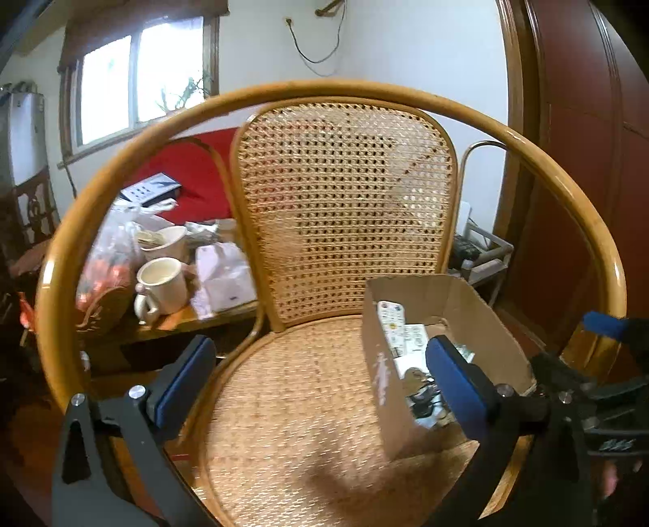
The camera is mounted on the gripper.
In this image, the depth of the spot at pixel <461, 239> is roughly 87.7 cm.
The distance of the spot at pixel <191, 299> from the spot at pixel <197, 388> is about 49.0 cm.
Taking depth into account, the spot at pixel <247, 139> and the spot at pixel <228, 80> are 180.5 cm apart.
Between the spot at pixel <197, 388> and the spot at pixel <191, 299>, the one that lies farther from the camera is the spot at pixel <191, 299>.
